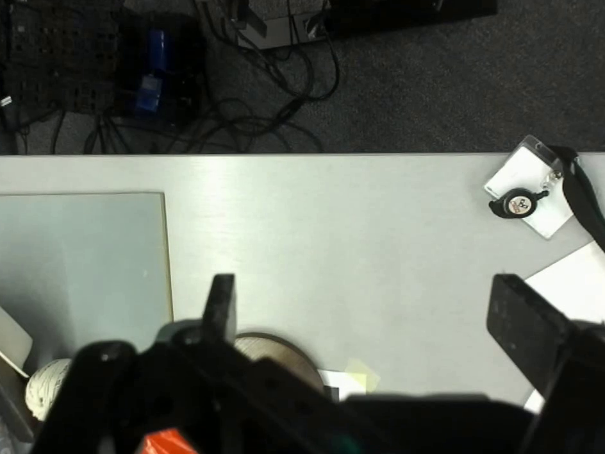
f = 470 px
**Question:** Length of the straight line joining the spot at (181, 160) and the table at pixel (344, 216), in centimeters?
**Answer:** approximately 20.5 centimeters

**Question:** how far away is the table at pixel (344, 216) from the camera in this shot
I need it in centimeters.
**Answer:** approximately 53.5 centimeters

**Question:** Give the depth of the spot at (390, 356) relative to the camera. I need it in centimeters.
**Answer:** approximately 55.5 centimeters

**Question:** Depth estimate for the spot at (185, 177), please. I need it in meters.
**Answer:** approximately 0.563 meters

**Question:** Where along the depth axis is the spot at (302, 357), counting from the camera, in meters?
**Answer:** approximately 0.562 meters

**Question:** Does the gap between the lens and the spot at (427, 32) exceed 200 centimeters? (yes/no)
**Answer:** no

